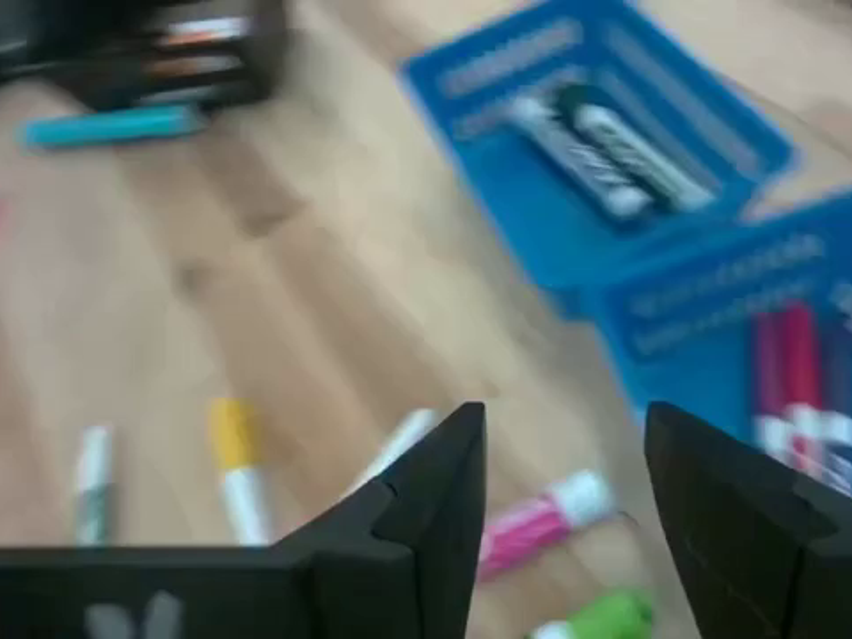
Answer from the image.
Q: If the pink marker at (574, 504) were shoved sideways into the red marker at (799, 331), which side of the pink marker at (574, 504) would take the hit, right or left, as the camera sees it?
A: Right
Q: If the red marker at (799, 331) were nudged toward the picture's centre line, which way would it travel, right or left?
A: Left
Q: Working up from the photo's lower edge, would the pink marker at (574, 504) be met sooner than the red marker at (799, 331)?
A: Yes
